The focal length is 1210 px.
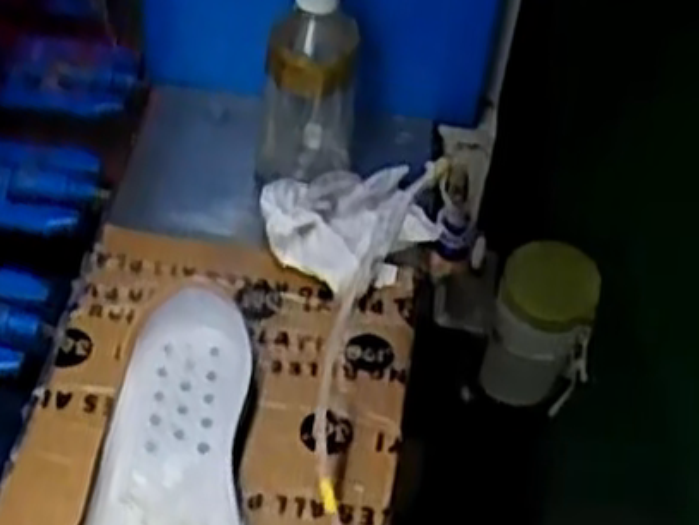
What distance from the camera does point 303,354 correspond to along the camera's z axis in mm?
804

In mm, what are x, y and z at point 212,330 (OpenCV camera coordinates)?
(-88, 43, 780)

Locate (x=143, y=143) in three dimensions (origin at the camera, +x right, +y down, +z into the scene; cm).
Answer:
(-15.5, -8.9, 90.2)

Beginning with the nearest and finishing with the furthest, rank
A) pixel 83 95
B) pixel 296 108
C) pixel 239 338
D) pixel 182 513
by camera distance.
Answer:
pixel 182 513 < pixel 239 338 < pixel 296 108 < pixel 83 95

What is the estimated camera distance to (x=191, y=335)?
0.777m

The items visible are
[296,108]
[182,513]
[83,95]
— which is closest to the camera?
[182,513]

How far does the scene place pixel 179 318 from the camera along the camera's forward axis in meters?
0.776

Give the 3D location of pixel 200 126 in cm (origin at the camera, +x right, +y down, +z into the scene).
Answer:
(-11.3, -10.3, 90.7)

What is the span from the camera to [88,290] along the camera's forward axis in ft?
2.669

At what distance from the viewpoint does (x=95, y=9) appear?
3.187 feet

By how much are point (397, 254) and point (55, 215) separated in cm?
26.1

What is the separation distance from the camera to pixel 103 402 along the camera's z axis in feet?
2.522

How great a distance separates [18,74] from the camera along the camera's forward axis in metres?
0.977

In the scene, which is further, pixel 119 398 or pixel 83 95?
pixel 83 95

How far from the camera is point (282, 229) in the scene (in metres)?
0.834

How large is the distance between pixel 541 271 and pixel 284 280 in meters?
0.187

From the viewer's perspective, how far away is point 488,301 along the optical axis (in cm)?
94.0

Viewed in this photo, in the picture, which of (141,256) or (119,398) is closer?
(119,398)

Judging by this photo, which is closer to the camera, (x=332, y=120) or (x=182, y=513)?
(x=182, y=513)

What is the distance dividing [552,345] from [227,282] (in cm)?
25.0

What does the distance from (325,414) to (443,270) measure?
14.2 centimetres

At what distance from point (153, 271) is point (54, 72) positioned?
0.784ft

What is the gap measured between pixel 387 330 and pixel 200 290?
12.8 centimetres
